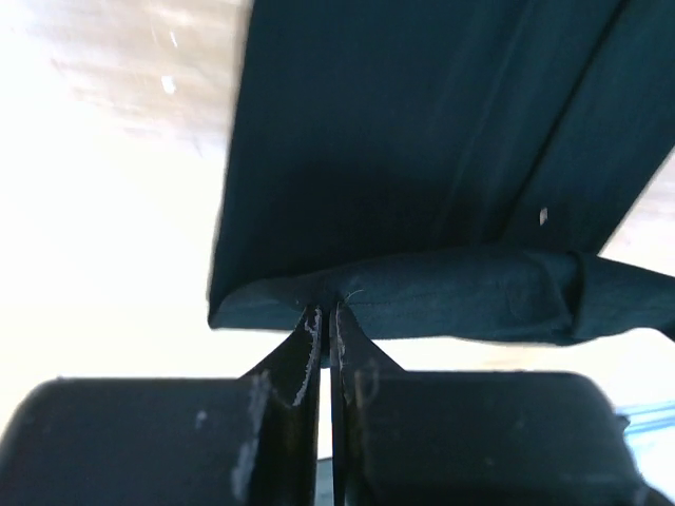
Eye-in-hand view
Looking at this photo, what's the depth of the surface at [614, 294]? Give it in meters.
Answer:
0.255 meters
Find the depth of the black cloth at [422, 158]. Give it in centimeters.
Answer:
22.6 centimeters
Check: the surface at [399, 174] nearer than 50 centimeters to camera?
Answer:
yes
